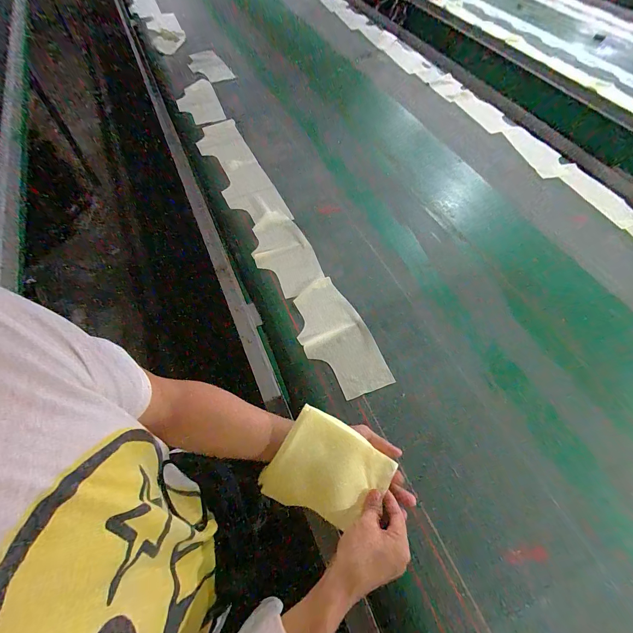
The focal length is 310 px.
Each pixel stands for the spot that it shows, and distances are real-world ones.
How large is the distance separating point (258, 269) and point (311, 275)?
0.136 metres

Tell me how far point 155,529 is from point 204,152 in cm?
107.7

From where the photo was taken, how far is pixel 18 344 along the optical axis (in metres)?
0.204

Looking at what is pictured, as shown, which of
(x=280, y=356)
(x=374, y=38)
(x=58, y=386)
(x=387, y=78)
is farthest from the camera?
(x=374, y=38)

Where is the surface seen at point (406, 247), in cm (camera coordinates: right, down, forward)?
(25.5, -19.5, 89.2)

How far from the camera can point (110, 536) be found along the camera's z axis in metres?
0.240

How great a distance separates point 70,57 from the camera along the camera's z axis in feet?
0.932

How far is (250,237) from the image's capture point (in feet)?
2.844

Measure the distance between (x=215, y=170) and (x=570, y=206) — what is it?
1.115m

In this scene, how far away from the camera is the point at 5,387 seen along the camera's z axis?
190mm

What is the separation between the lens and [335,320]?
0.705 meters

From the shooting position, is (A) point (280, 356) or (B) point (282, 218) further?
(B) point (282, 218)

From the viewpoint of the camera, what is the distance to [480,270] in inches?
36.82

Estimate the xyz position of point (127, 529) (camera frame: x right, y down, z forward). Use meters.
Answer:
(-0.154, 0.174, 0.256)

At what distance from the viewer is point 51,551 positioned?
0.194 meters

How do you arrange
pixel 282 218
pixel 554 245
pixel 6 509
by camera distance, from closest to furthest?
pixel 6 509 → pixel 282 218 → pixel 554 245

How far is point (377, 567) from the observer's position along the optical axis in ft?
1.181

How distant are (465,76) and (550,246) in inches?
52.38

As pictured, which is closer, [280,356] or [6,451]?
[6,451]

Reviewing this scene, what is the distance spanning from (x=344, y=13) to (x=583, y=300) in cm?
173.8

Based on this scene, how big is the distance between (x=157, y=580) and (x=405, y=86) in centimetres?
149.3

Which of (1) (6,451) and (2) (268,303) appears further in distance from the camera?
(2) (268,303)

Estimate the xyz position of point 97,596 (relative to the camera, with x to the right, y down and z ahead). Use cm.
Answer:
(-16.0, 20.4, 22.9)
